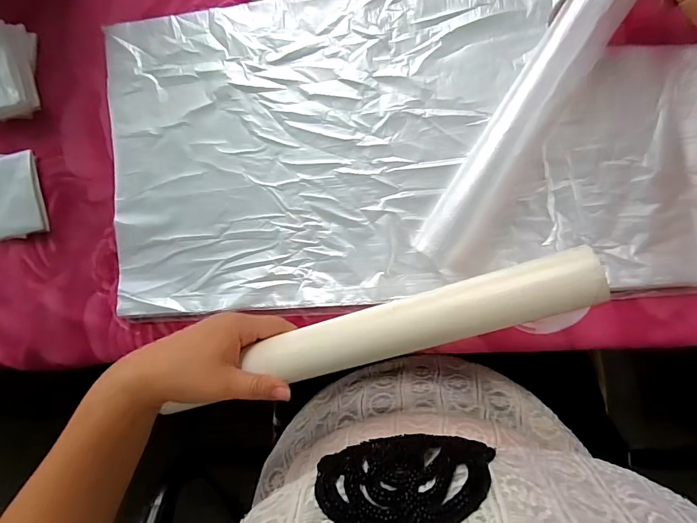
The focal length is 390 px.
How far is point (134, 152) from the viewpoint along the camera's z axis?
15.21 inches

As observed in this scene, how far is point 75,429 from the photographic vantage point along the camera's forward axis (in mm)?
273

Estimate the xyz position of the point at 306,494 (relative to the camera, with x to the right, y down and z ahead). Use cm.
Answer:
(-2.3, 13.2, 22.7)

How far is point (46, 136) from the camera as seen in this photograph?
16.27 inches

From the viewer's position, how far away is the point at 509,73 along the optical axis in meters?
0.325

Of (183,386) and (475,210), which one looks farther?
(475,210)

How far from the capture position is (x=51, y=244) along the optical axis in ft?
1.385

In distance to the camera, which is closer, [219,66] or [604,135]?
[604,135]

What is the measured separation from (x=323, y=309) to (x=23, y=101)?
357mm

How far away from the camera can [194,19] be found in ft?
1.238

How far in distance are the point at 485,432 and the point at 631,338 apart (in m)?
0.148

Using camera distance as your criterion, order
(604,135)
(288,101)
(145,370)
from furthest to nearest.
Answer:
(288,101)
(604,135)
(145,370)

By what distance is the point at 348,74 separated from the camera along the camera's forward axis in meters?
0.353

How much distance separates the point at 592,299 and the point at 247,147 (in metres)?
0.313

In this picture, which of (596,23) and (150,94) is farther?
(150,94)

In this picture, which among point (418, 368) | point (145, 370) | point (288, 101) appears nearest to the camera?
point (145, 370)

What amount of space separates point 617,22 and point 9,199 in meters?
0.581

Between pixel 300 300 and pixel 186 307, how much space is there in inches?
4.44

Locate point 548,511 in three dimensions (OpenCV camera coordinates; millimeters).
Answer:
(101, 125, 194)

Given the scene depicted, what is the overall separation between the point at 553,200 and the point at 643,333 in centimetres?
13.4

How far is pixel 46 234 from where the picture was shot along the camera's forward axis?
421mm

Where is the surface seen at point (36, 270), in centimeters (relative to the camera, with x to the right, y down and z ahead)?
(-32.5, 0.8, 42.2)

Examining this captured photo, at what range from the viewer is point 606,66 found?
0.307 metres
